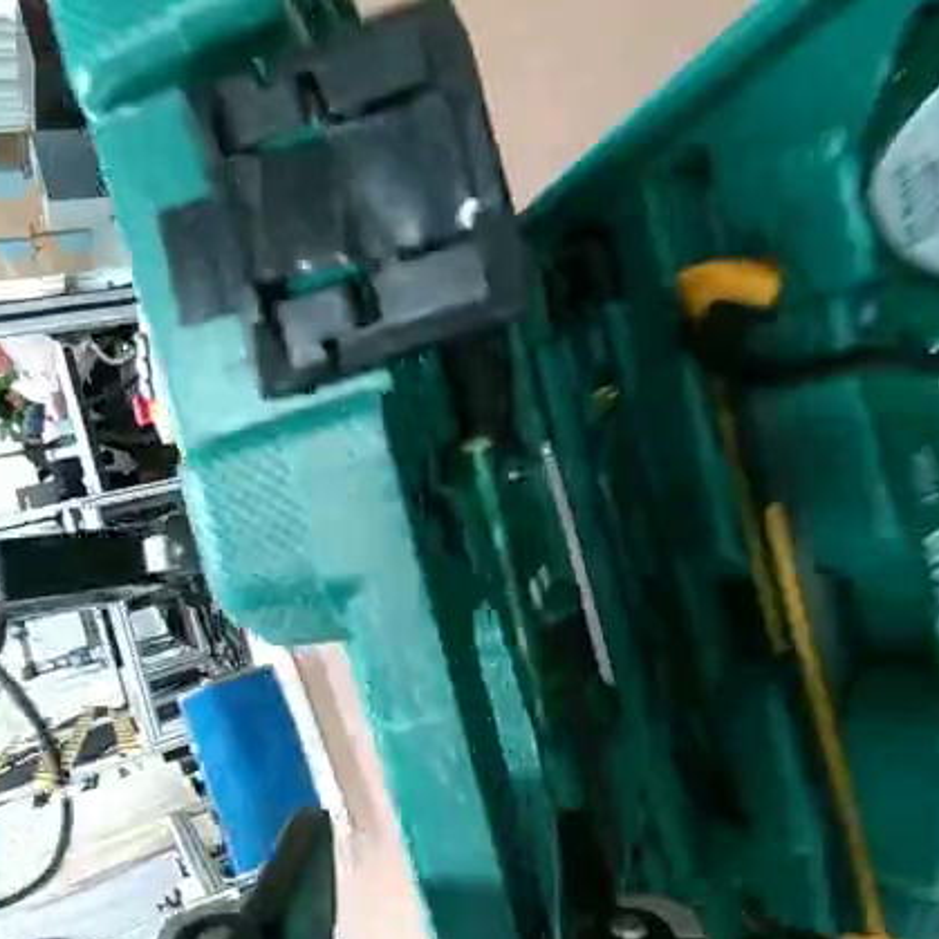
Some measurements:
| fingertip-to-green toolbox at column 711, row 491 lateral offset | 0.078 m right |
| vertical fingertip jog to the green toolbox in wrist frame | 0.056 m up |
